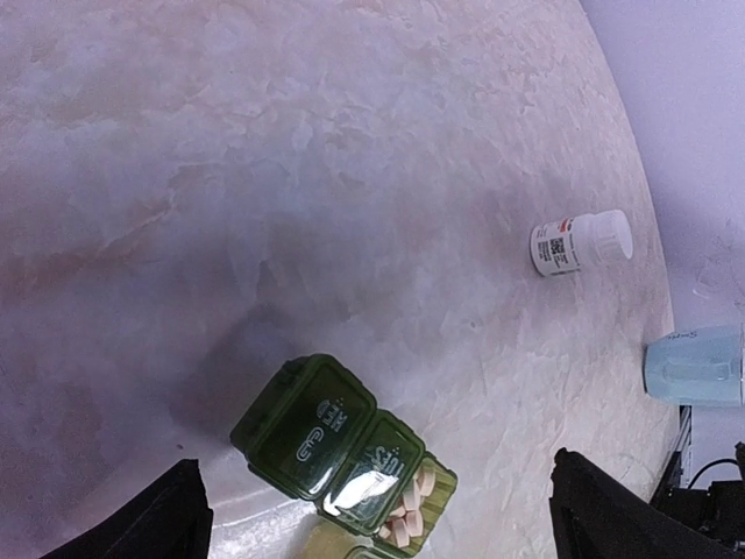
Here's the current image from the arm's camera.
**Question:** Pushed sideways the long way to the frame's border, which border does the white pill bottle @ (x=577, y=243) hit, right or left?
**Answer:** Left

**Question:** Suppose a coordinate system puts the lid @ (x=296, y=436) at a higher x than the white pill bottle @ (x=577, y=243). Toward which image side, right or left, does x increase?
**Answer:** Left

**Question:** If the lid is ranked as less distant from the camera than the white pill bottle @ (x=577, y=243), is that ranking correct or wrong?
**Answer:** Correct

**Question:** If you convert top-origin pixel y to y-up coordinates using y' = height - y, which has the smaller y', the lid or the white pill bottle @ (x=577, y=243)?
**Answer:** The lid

**Question:** With focus locked on the white pill bottle @ (x=577, y=243), does the lid sit behind the focus or in front of the focus?
**Answer:** In front of the focus

